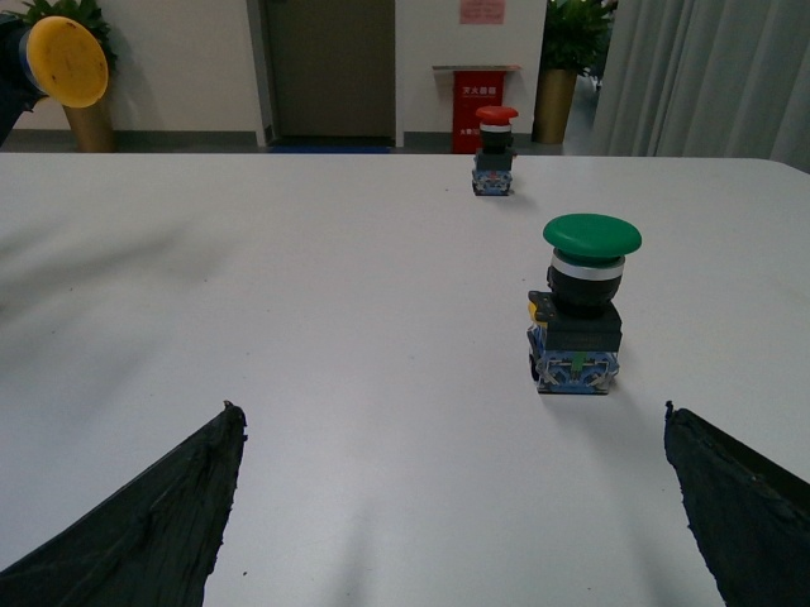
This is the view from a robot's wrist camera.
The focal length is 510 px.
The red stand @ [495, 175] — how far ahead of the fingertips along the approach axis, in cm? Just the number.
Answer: 39.4
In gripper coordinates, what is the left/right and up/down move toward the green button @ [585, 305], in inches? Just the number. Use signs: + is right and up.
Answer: 2.7, -1.4
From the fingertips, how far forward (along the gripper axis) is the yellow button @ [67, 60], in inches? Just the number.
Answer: 7.7
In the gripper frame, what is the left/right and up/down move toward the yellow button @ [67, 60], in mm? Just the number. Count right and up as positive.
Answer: -174, 53
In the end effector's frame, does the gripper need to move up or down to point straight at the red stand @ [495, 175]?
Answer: down
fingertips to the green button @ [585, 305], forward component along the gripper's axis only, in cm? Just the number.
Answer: 10.9
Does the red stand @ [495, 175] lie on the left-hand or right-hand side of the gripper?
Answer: right
